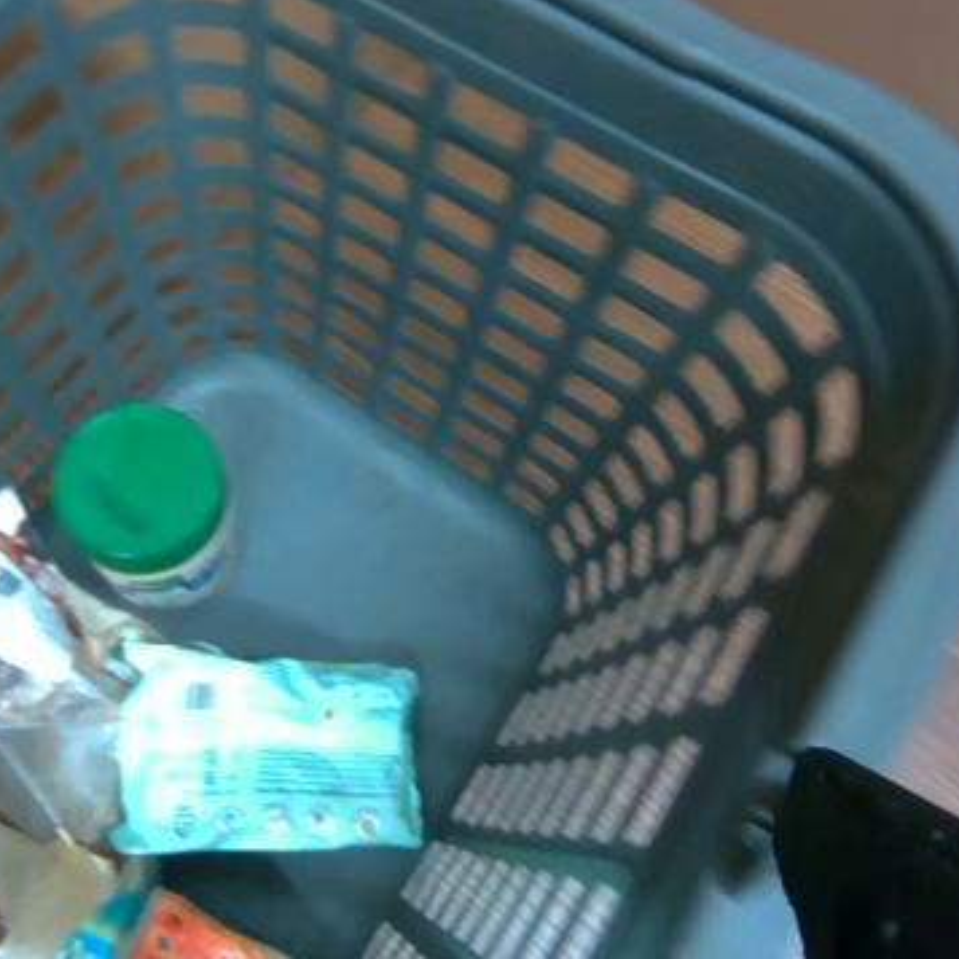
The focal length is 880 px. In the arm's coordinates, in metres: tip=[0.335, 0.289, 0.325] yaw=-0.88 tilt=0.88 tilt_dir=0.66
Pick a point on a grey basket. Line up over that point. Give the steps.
Grey basket: at (589, 302)
Where the gripper would land: (321, 845)
Gap right in the image ≈ 0.082 m
Gap up in the image ≈ 0.165 m
Image right, in the arm's axes = (cos(yaw), sin(yaw)) = (cos(-0.88), sin(-0.88)) = (0.637, -0.771)
Image up, in the arm's axes = (-sin(yaw), cos(yaw)) = (0.771, 0.637)
Move = gap right × image right + gap up × image up = 0.082 × (0.637, -0.771) + 0.165 × (0.771, 0.637) = (0.179, 0.042) m
New position = tip + move = (0.335, 0.289) + (0.179, 0.042) = (0.514, 0.331) m
Distance to move = √(0.179² + 0.042²) = 0.184 m
Lined up already (within 0.02 m)? 0.184 ≥ 0.02, so no
